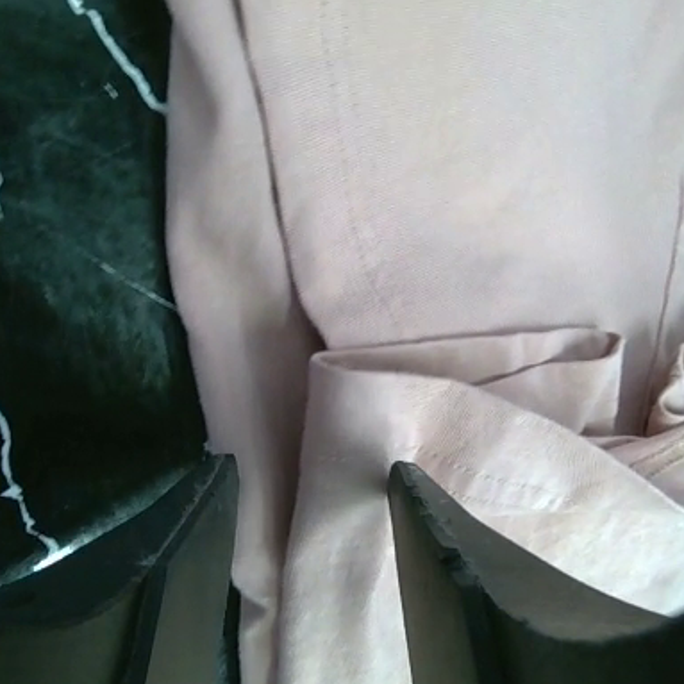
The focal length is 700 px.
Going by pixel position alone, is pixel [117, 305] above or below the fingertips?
above
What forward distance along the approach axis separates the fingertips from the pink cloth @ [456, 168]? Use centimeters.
7.4
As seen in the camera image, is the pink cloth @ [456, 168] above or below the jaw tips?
above
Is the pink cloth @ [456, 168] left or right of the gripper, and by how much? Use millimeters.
right: 35
